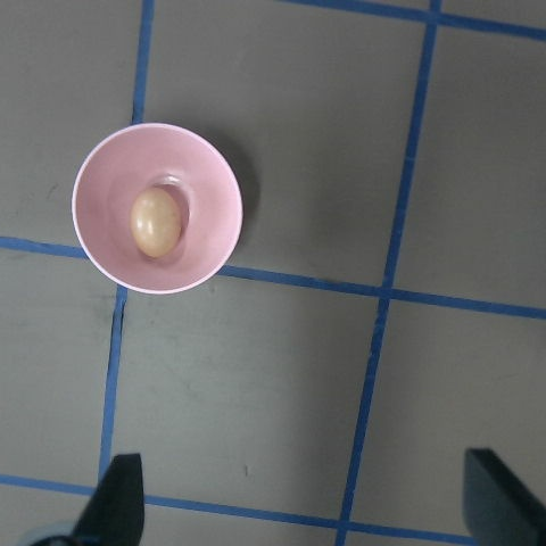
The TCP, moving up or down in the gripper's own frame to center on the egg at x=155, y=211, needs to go 3.2 inches up.
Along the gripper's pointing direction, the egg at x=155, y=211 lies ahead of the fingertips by 11.8 inches.
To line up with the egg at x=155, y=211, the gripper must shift left.
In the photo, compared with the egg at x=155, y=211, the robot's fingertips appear lower.
